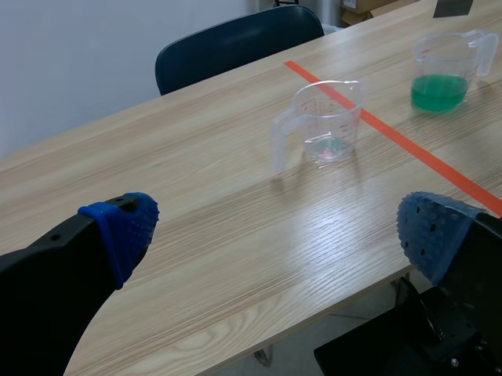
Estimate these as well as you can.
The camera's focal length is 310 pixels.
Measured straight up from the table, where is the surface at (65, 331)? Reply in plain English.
The surface at (65, 331) is 232 millimeters above the table.
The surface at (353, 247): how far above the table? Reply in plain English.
Measured up from the table, the surface at (353, 247) is at 0 millimeters.
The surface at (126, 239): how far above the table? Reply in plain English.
Measured up from the table, the surface at (126, 239) is at 229 millimeters.
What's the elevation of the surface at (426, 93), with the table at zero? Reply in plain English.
Relative to the table, the height of the surface at (426, 93) is 30 millimeters.
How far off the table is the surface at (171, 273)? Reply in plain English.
Relative to the table, the height of the surface at (171, 273) is 0 millimeters.
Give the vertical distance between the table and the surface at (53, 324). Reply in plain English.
The surface at (53, 324) is 237 millimeters above the table.
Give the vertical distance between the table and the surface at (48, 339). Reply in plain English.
Measured up from the table, the surface at (48, 339) is at 236 millimeters.
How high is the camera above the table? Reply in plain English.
The camera is 297 millimeters above the table.
